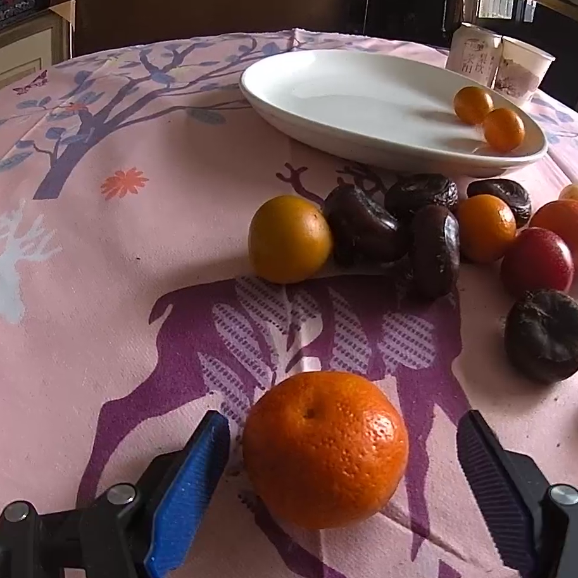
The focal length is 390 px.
- I'd like to know the width of the larger orange at (323,440).
- About 1.7 in.
- Estimate the distance from the camera to the white plate.
- The white plate sits about 12.1 in away.
- What's the distance from my viewpoint to the larger orange at (323,440)?
- Close to 3.5 in.
- What's the depth of the round orange at (573,221) in this frame?
- 7.1 in from the camera.
